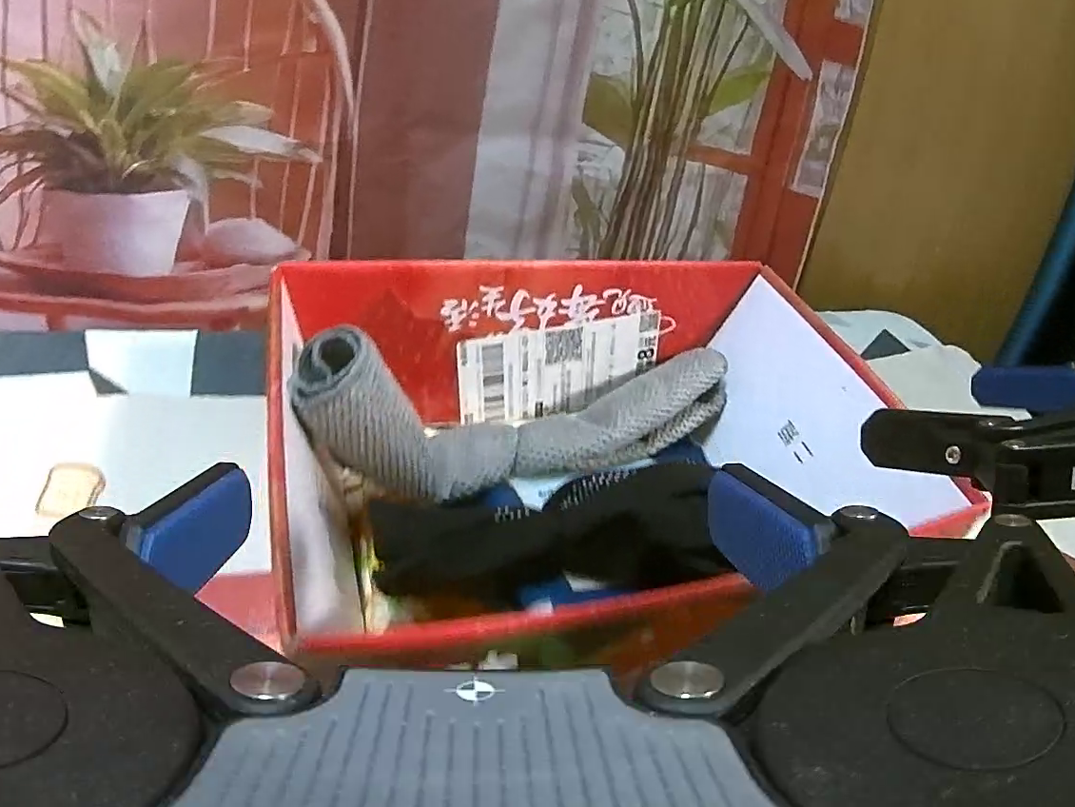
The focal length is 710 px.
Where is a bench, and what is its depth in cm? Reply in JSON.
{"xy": [14, 422], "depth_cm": 41.0}
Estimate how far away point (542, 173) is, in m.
0.658
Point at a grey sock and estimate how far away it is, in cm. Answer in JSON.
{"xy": [490, 430], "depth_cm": 37.5}
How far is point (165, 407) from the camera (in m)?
0.447
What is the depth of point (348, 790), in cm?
4.5
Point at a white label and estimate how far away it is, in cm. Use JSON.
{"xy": [557, 367], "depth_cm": 44.1}
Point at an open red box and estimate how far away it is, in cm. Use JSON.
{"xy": [823, 345], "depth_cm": 38.0}
